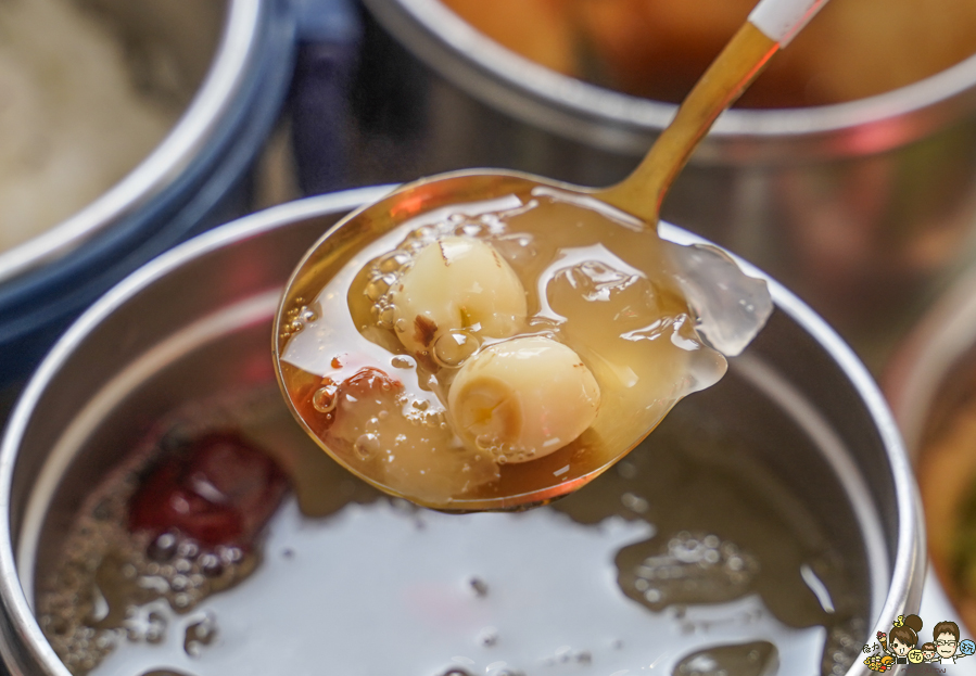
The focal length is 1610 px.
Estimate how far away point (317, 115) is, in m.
0.282
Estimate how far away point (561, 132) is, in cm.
25.5
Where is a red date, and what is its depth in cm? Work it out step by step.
Position in the image: (211, 492)
Opposite edges: (129, 508), (286, 477)
Size in the image = √((286 - 129)² + (508 - 477)²) = 160 px
Physical size ≈ 2.3 cm
Depth = focal length × physical size / size in the image = 1610 × 2.3 / 160 = 23.1 cm
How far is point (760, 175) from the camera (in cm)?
25.7
